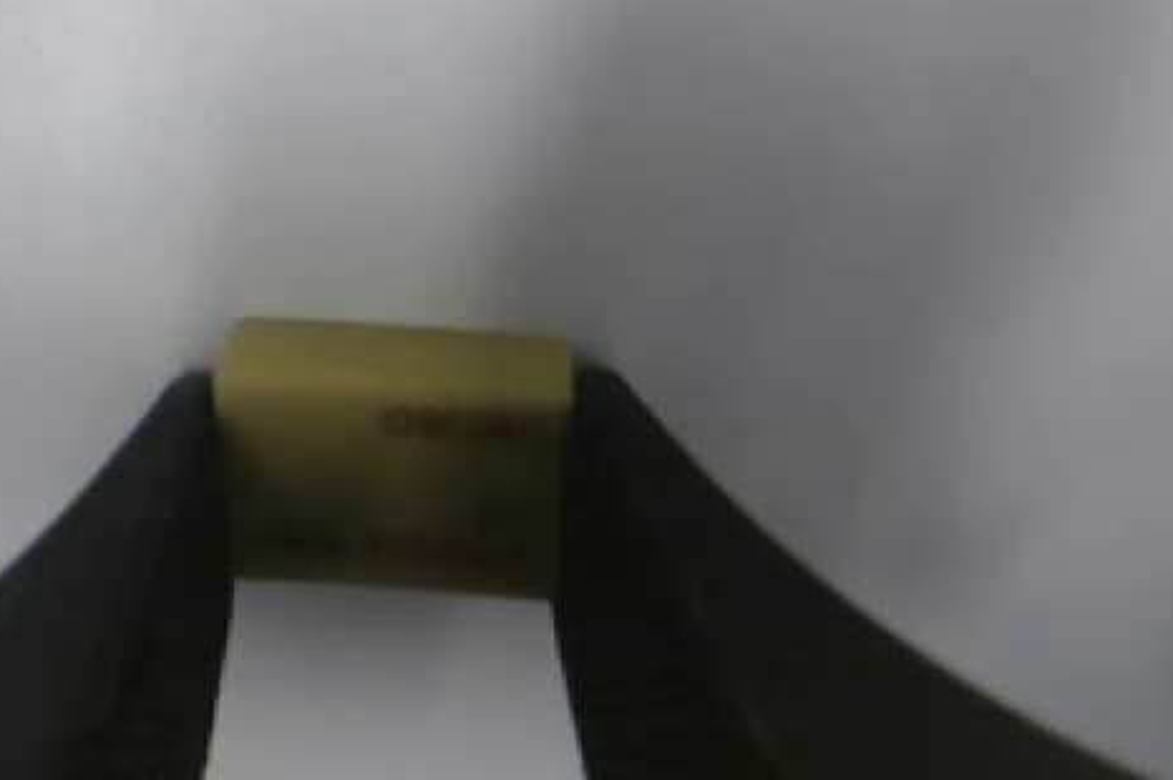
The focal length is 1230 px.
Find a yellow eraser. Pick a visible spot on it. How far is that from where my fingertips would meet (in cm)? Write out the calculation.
Where the fingertips would meet: pixel (398, 469), depth: about 12.1 cm
Yellow eraser: pixel (391, 451), depth: about 10.4 cm
Ahead = object depth - fingertip depth = 10.4 - 12.1 = -1.7 cm
Right of the fingertips: about 0.0 cm
Down from the fingertips: about -0.5 cm
Straight-line distance = sqrt(ahead^2 + right^2 + down^2) = sqrt((-1.7)^2 + 0.0^2 + (-0.5)^2) = 1.8 cm
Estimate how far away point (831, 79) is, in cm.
10.2
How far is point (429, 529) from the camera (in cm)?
10.6
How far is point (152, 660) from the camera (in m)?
0.084
